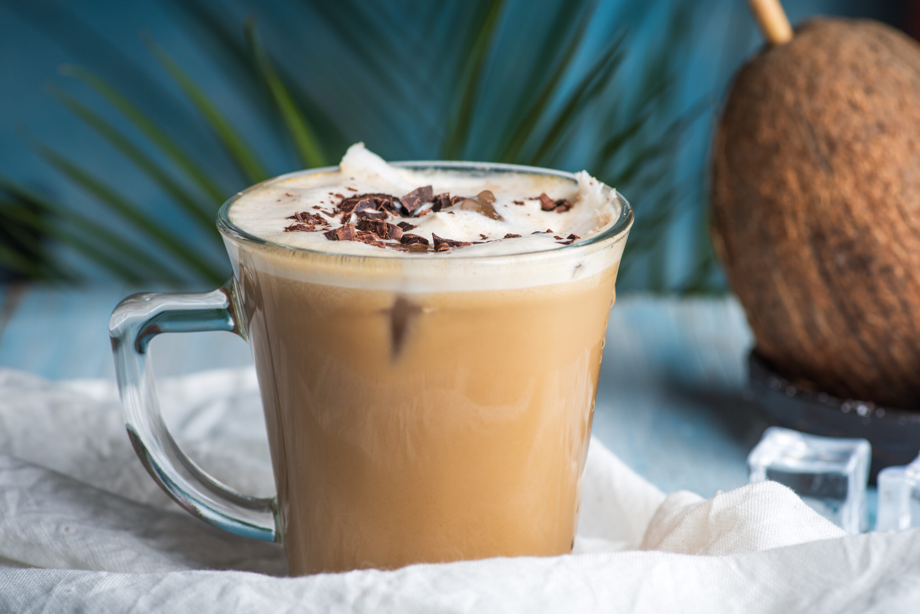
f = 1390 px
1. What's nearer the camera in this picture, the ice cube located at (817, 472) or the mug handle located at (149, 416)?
the mug handle
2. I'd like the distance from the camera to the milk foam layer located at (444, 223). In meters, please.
0.290 m
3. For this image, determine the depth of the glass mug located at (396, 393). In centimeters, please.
28.5 cm
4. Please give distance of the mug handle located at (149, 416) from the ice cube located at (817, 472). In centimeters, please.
18.7 cm
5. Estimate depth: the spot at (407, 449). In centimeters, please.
28.9 cm
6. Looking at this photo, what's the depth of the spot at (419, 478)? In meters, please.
0.291 m
